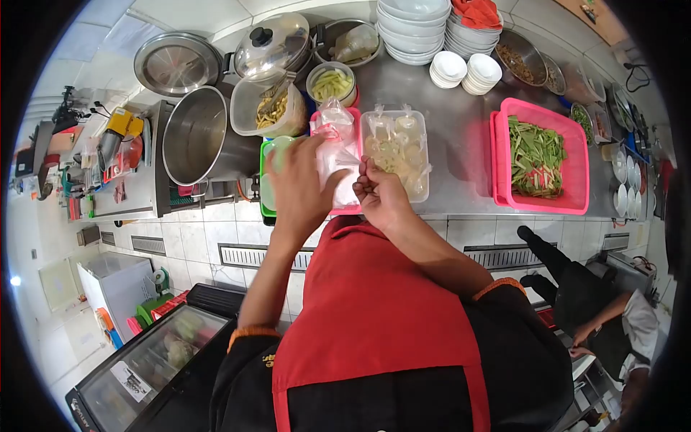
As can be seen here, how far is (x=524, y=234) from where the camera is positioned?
4.414 ft

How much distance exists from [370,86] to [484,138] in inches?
14.83

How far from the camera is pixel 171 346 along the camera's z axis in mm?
1122

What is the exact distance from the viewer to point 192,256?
194.2 centimetres

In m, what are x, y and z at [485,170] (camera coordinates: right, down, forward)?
(0.416, -0.162, 0.553)

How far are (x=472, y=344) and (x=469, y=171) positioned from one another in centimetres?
53.3

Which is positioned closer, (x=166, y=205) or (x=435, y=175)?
(x=435, y=175)

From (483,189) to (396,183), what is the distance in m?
0.41

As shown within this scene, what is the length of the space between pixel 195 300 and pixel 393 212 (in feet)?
6.88

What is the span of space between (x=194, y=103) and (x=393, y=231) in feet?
3.49

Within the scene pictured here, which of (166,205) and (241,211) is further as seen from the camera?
(241,211)

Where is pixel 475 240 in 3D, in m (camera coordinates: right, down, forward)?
(0.959, 0.116, 1.439)

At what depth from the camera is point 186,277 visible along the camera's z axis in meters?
2.06

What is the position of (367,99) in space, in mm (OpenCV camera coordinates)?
(62, -371, 579)

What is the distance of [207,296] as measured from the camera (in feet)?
5.60

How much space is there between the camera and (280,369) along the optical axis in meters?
0.19

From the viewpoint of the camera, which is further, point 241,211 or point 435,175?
point 241,211

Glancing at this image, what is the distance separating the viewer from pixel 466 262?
0.33m

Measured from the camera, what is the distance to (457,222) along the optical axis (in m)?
1.44

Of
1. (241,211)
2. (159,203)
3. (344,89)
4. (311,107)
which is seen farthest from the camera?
(241,211)

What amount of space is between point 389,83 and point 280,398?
2.396ft

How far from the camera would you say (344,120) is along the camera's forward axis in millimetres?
473

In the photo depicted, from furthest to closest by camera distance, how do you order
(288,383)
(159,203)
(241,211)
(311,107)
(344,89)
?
(241,211)
(159,203)
(311,107)
(344,89)
(288,383)
